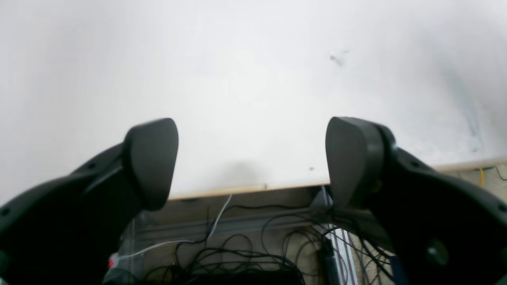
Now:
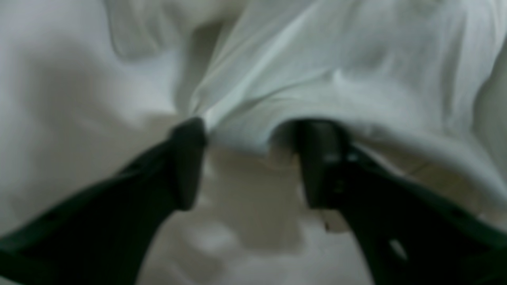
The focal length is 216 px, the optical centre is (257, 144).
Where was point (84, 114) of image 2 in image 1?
out of view
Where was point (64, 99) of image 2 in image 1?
out of view
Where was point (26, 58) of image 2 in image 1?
out of view
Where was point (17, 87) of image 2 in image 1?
out of view
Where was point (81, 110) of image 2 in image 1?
out of view
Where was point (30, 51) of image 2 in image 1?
out of view
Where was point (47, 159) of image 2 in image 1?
out of view
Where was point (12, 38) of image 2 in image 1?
out of view
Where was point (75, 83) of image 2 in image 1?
out of view
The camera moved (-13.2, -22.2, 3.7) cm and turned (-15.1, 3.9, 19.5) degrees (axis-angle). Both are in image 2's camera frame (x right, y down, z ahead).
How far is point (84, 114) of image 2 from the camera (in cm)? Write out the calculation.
Same point in image 1: out of view, so can't triangulate
Estimated depth ≈ 12.3 cm
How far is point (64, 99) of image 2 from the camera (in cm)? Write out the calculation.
Same point in image 1: out of view, so can't triangulate
Estimated depth ≈ 12.3 cm
